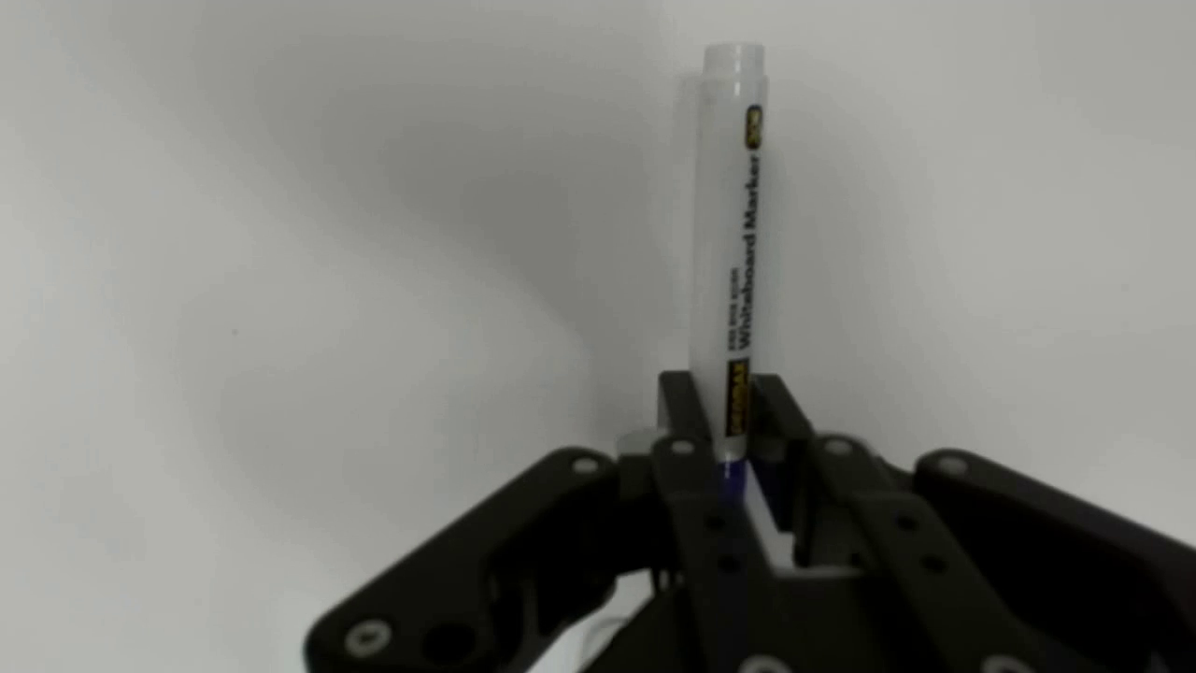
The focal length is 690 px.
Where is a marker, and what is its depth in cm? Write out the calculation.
Pixel: (733, 90)
Edge pixels: (693, 266), (755, 270)
Apparent size = sqrt((755 - 693)**2 + (270 - 266)**2) = 62 px
True size ~ 1.4 cm
Depth = focal length * true size / apparent size = 690 * 1.4 / 62 = 15.6 cm
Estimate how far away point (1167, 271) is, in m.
0.186
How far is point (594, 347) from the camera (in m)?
0.204
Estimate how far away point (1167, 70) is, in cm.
17.3
